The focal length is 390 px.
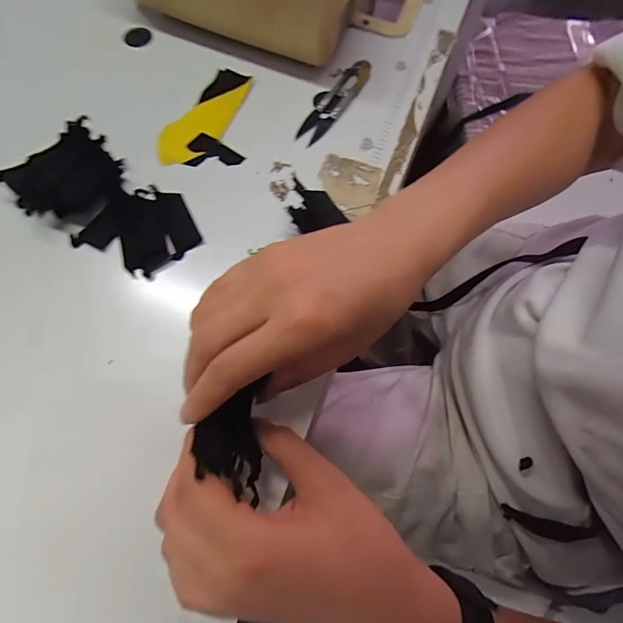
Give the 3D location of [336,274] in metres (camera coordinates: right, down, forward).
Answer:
(0.012, -0.017, 0.180)

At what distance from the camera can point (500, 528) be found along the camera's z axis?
37.1 centimetres

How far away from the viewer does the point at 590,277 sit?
31.8 cm

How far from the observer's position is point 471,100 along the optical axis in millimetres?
789

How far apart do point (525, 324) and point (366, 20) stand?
1.067ft

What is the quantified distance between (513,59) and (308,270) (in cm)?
96.0

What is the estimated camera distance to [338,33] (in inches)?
12.79

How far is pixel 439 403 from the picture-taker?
1.360 ft

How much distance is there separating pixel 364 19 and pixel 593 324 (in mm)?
342

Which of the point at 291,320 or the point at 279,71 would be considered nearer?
the point at 291,320

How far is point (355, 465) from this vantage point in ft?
1.254

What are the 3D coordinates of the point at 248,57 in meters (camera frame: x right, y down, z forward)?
(-0.057, -0.231, 0.350)

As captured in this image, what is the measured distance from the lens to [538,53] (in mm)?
838

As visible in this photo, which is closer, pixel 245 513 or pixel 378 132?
pixel 245 513

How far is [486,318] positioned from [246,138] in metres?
0.281

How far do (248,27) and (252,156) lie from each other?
128 millimetres

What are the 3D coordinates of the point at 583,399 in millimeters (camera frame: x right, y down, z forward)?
(177, 57, 253)

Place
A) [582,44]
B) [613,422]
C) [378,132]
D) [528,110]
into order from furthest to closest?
[582,44] > [378,132] > [528,110] > [613,422]

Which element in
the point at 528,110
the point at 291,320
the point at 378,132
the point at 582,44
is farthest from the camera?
the point at 582,44

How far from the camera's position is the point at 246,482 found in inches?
8.24

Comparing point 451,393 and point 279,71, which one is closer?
point 279,71

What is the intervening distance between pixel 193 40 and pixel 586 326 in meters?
0.410

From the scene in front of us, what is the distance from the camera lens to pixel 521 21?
856 millimetres
